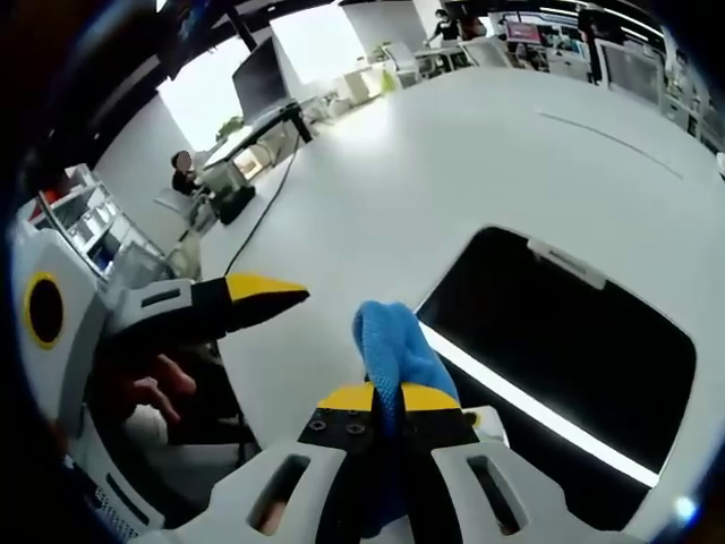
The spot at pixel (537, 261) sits 5.8 inches from the camera.
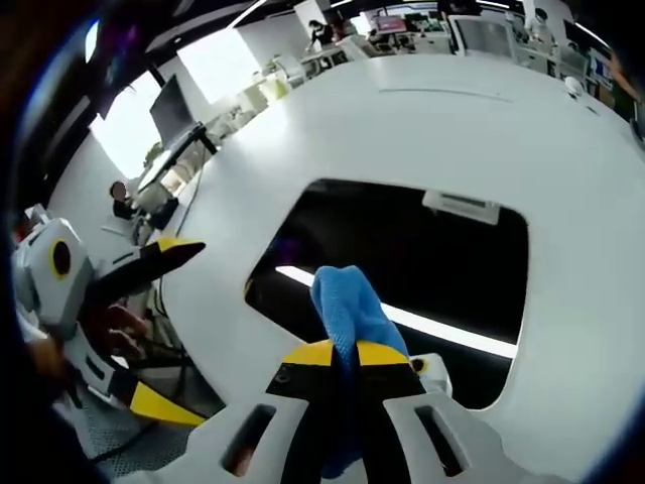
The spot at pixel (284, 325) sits 6.3 inches from the camera.
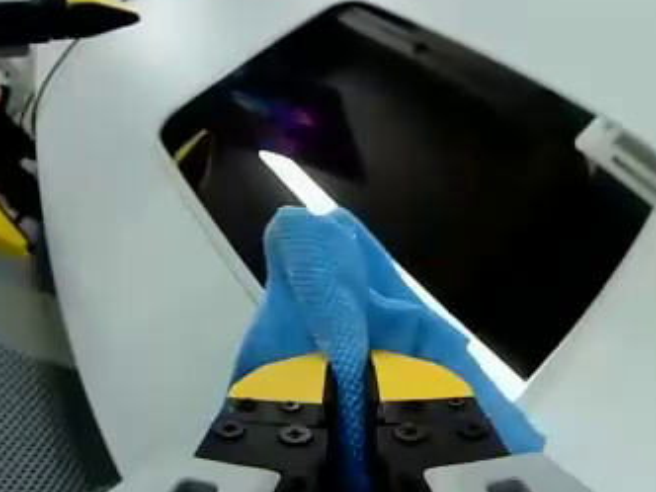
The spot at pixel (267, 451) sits 2.8 inches from the camera.
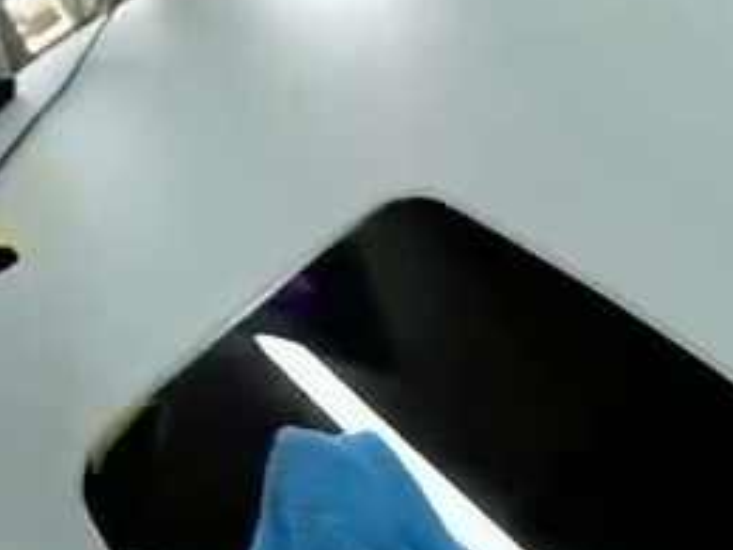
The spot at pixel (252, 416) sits 6.8 inches from the camera.
